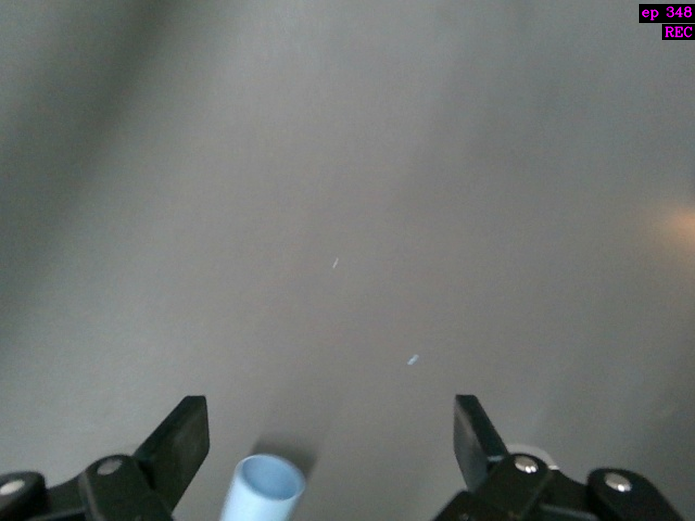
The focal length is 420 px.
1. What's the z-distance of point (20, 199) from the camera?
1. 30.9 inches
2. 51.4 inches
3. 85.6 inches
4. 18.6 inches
4
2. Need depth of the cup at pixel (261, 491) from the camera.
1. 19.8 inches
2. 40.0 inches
1
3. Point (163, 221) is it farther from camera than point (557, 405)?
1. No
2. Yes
1
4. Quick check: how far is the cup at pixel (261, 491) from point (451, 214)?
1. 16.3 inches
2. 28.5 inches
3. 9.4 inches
1
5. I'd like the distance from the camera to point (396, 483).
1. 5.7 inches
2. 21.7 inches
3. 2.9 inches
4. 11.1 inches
2
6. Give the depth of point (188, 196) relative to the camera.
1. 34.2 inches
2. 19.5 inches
2
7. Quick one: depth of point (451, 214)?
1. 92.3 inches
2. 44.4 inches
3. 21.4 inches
3
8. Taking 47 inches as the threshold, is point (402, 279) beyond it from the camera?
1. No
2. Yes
1
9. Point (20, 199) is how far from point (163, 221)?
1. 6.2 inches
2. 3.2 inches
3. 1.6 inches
1
